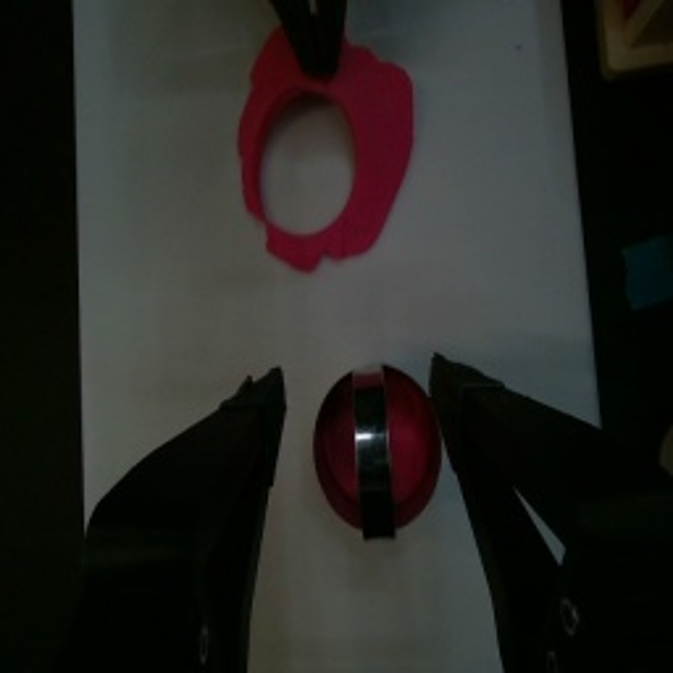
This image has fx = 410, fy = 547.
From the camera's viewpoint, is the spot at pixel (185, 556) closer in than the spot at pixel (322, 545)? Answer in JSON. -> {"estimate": true}
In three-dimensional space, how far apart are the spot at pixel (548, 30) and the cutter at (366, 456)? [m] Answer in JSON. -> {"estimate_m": 0.186}
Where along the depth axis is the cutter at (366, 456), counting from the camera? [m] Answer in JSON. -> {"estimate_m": 0.136}
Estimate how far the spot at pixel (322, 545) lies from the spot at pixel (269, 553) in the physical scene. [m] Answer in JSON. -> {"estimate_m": 0.027}
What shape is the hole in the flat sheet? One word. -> Oval
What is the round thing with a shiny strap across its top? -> a metal dough cutter
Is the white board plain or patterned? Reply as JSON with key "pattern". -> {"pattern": "plain"}
